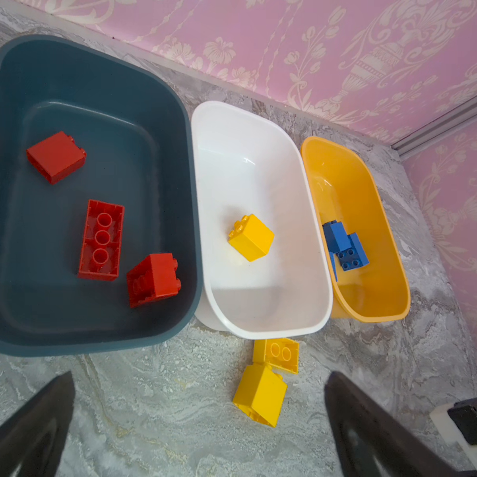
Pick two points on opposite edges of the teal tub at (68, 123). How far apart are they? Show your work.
True span: about 24.5 cm
Edges: (56, 355), (120, 60)
Span in pixels = sqrt((120 - 56)^2 + (355 - 60)^2) = 302 px
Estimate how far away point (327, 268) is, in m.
0.30
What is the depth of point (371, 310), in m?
0.38
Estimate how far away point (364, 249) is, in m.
0.42
